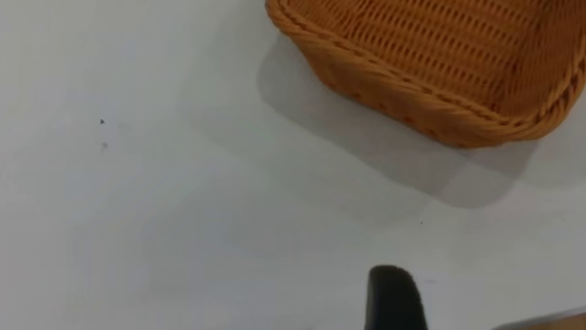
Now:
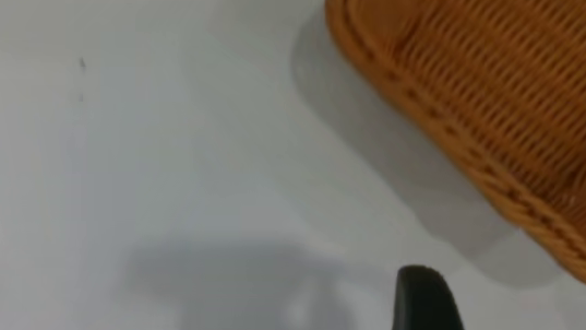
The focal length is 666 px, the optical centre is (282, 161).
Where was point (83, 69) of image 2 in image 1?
[97, 122]
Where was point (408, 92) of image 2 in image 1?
[337, 43]
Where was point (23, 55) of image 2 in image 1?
[50, 122]
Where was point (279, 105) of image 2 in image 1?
[255, 116]
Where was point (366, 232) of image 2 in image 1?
[344, 191]
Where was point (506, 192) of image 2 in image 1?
[425, 90]
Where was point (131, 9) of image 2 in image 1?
[128, 75]
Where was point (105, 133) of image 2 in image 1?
[121, 163]
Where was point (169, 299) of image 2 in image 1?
[194, 275]
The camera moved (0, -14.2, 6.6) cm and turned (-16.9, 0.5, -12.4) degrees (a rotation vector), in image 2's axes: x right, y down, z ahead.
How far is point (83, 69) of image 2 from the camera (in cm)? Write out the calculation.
In image 1: (97, 122)
Lens distortion: small
With the camera's turn undone = (97, 122) rotated by (16.9, -0.5, 12.4) degrees = (113, -128)
Parallax in y = -128 - 69 = -197 px
Pixels from centre = -128 - 161 = -289 px
Depth = (focal length * move down - pixels from centre * move ahead) / parallax = (666 * (-14.2) - (-289) * 6.6) / (-197) = (-9457.2 - (-1907.4)) / (-197) = -7549.8 / (-197) = 38.3 cm
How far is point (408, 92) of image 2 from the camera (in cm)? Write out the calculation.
In image 1: (337, 43)
Lens distortion: small
With the camera's turn undone = (337, 43) rotated by (16.9, -0.5, 12.4) degrees = (386, -159)
Parallax in y = -159 - 92 = -251 px
Pixels from centre = -159 - 161 = -320 px
Depth = (focal length * move down - pixels from centre * move ahead) / parallax = (666 * (-14.2) - (-320) * 6.6) / (-251) = (-9457.2 - (-2112)) / (-251) = -7345.2 / (-251) = 29.3 cm
